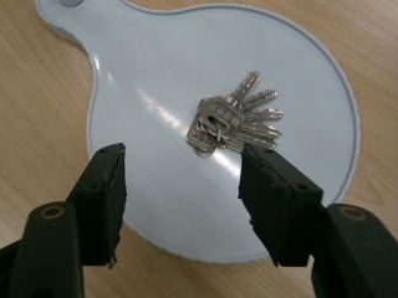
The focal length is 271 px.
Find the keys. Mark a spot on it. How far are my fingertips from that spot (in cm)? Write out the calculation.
Where the fingertips would meet: at (181, 164), depth ≈ 11.2 cm
Keys: at (233, 122), depth ≈ 16.9 cm
Ahead = object depth − fingertip depth = 16.9 − 11.2 = 5.7 cm
Right of the fingertips ≈ 3.7 cm
Down from the fingertips ≈ -2.3 cm
Distance = √(ahead² + right² + down²) = √(5.7² + 3.7² + (-2.3)²) = 7.2 cm
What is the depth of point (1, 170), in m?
0.20
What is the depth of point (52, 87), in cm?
20.2
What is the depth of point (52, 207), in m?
0.07
